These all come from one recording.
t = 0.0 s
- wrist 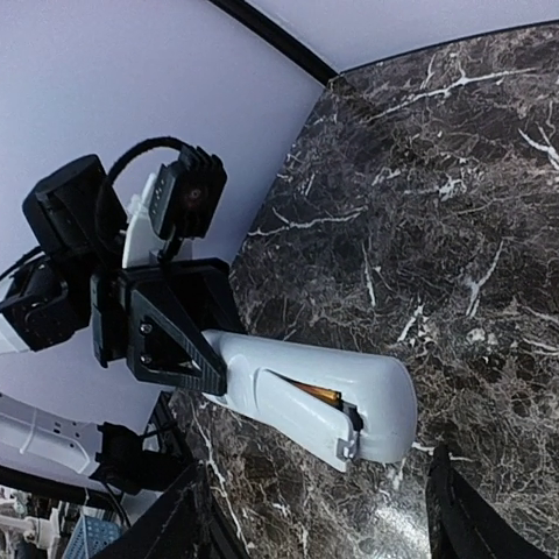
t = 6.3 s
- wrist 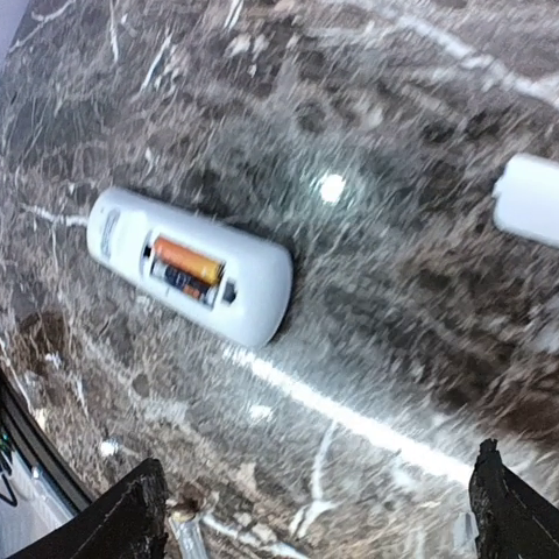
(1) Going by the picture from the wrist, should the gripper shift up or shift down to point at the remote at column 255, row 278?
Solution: Nudge it up.
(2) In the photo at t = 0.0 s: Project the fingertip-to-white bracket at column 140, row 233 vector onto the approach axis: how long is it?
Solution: 6.3 in or so.
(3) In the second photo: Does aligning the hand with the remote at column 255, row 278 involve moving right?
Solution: No.
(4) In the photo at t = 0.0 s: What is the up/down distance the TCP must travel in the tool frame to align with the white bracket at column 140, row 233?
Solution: 0.5 in up in the wrist view.
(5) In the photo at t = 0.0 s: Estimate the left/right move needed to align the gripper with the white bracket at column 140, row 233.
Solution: For the white bracket at column 140, row 233: 4.4 in to the left.
